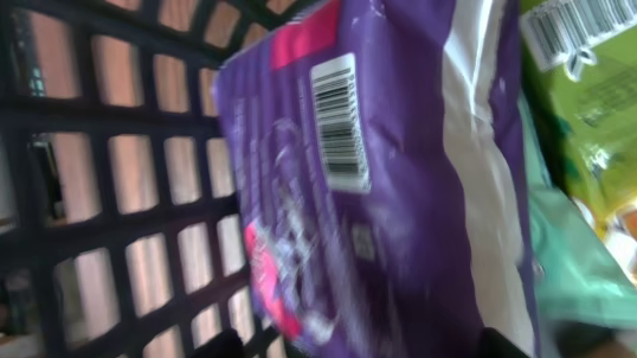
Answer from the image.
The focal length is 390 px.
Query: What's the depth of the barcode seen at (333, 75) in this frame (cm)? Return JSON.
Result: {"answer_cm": 10}
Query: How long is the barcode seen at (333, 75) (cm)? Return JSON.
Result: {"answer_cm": 3}
